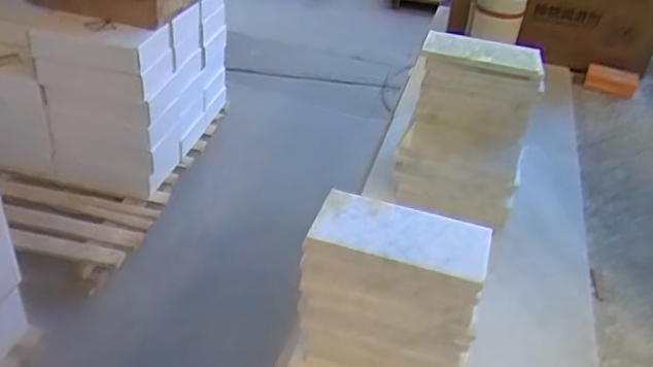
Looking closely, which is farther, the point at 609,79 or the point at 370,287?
the point at 609,79

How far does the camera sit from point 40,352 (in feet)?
4.758

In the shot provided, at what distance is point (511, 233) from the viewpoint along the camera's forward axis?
0.790 meters

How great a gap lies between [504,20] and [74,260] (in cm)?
119.8

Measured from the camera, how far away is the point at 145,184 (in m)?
1.699

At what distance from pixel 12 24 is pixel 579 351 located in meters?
1.502

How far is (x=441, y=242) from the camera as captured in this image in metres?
0.529

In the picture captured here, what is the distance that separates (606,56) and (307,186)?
82.9 centimetres

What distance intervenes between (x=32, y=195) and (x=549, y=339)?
1.432 m

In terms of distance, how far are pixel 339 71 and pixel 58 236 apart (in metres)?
1.167

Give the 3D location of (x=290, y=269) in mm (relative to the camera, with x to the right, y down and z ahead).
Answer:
(-93, 225, 1596)

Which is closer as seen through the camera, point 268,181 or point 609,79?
point 609,79

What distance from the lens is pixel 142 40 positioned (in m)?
1.460

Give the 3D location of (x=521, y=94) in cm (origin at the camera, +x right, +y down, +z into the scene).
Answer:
(25.5, -11.6, 79.8)

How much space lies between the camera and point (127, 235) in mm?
1642

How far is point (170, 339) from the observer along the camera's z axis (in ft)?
5.045

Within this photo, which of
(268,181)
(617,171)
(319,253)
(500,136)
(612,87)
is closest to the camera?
(319,253)

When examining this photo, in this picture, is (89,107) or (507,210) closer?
(507,210)

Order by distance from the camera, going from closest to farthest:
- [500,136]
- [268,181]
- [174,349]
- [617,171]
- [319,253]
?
[319,253]
[500,136]
[617,171]
[174,349]
[268,181]

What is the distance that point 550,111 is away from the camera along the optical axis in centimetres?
102.0

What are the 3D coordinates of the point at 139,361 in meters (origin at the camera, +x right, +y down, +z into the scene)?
(-0.459, 0.436, 1.499)

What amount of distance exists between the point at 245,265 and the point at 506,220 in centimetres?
96.2

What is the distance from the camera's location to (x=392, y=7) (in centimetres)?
245.1
